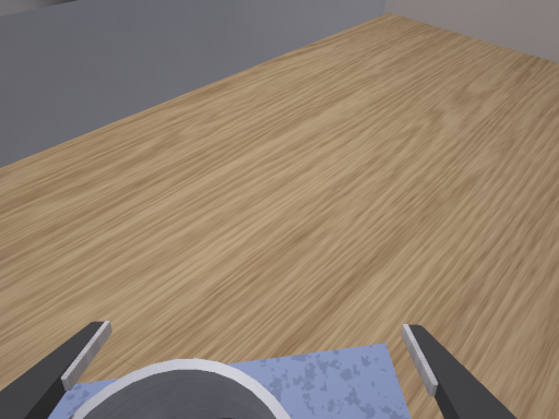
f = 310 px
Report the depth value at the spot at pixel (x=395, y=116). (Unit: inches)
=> 14.4 inches.
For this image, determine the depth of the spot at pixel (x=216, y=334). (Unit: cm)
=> 20.1 centimeters.
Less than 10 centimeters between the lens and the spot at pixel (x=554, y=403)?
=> No.
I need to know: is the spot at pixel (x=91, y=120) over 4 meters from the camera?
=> No.
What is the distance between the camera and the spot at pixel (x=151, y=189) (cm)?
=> 28.5 centimeters.
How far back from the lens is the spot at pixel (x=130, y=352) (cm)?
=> 19.3 centimeters.
